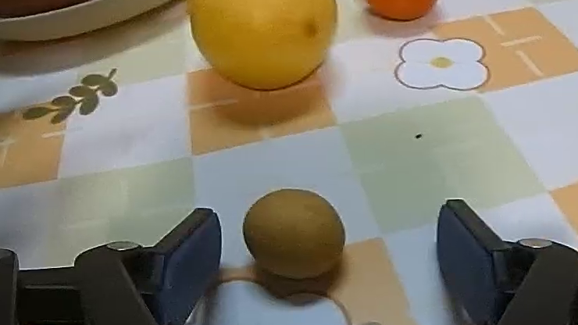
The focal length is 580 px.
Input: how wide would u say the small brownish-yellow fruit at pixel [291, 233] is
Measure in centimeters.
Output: 2.5 cm, roughly.
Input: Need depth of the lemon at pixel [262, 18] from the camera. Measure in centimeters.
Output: Looks like 20.8 cm.
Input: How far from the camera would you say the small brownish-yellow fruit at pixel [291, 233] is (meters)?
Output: Around 0.136 m.
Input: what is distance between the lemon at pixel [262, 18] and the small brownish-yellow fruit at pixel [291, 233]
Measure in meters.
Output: Close to 0.094 m.
